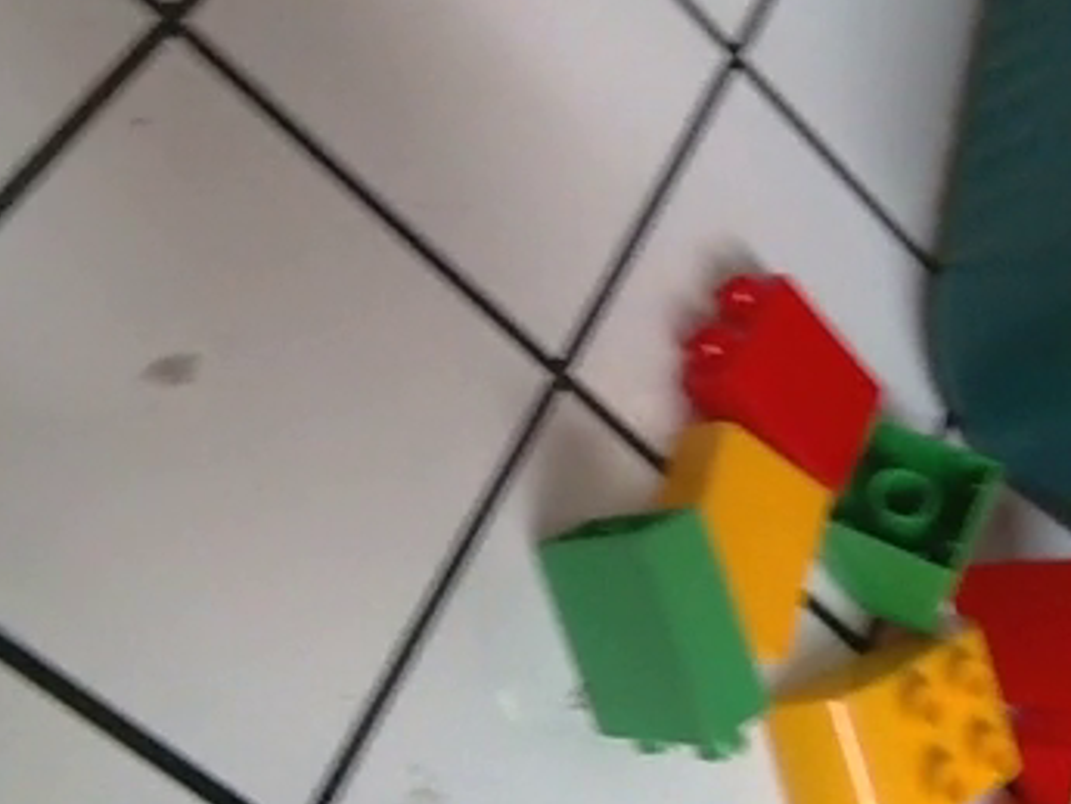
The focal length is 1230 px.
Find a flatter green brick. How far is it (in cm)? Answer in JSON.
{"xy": [641, 597], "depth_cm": 21.1}
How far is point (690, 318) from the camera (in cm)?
26.7
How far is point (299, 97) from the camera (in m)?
0.226
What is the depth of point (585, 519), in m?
0.240
